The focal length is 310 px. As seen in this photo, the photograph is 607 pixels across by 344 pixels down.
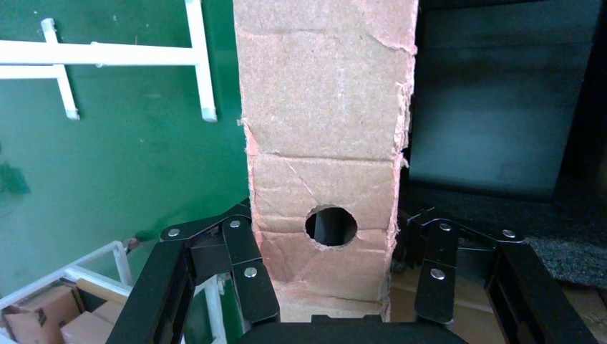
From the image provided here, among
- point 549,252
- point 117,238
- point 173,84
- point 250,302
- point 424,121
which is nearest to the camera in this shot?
point 250,302

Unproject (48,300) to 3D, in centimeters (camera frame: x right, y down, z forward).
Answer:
(-109.8, 53.5, 132.3)

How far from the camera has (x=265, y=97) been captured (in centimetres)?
10.5

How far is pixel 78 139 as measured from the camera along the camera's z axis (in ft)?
5.90

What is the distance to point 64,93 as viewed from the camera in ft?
5.49

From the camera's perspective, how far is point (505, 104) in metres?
0.33

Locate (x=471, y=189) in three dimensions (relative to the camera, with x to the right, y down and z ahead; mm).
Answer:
(206, 17, 382)

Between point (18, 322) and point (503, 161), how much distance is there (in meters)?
1.76

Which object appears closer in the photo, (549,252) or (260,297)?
(260,297)

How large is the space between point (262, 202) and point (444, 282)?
66mm

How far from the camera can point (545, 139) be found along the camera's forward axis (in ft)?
1.08

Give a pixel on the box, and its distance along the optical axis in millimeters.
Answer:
(322, 107), 103 millimeters

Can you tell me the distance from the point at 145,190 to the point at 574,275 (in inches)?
71.66

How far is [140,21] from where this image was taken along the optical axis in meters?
1.26

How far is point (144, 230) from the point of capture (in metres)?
1.89

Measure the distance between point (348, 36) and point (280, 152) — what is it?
0.04 metres

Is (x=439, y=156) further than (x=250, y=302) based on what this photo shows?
Yes

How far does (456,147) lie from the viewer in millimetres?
371
